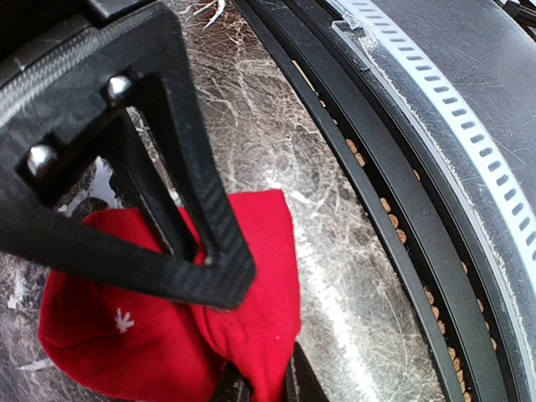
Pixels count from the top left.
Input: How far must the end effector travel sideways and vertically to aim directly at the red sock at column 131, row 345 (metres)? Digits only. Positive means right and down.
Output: -0.051, +0.002
